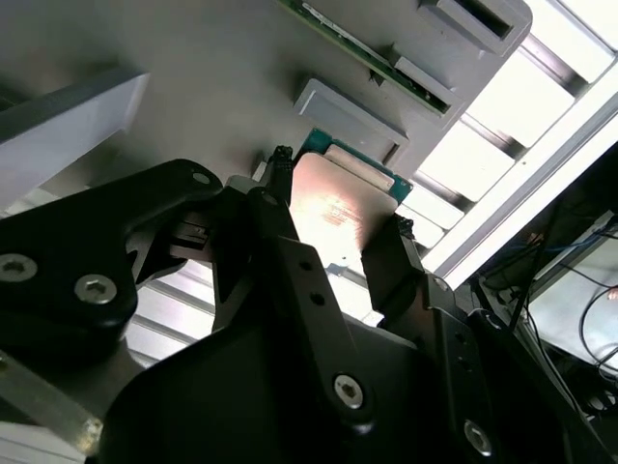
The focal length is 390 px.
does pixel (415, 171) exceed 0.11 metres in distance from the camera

yes

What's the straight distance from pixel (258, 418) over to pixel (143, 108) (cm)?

17.8 centimetres

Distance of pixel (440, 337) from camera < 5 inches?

yes

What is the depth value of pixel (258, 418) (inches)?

2.4 inches

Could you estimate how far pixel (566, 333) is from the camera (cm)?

128.7 centimetres

